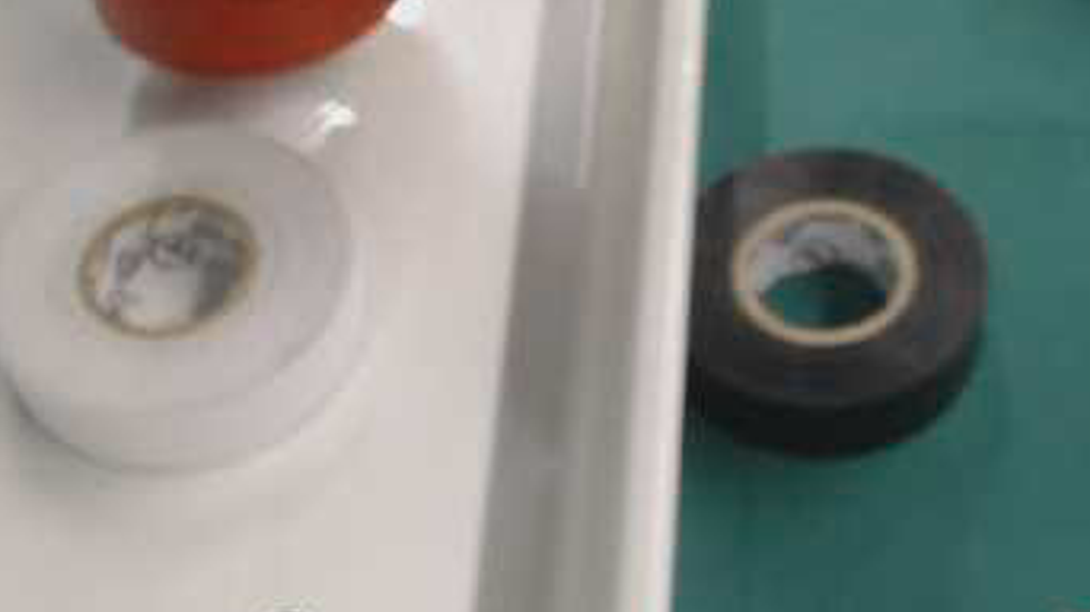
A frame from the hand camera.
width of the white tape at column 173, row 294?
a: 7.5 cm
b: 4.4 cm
a

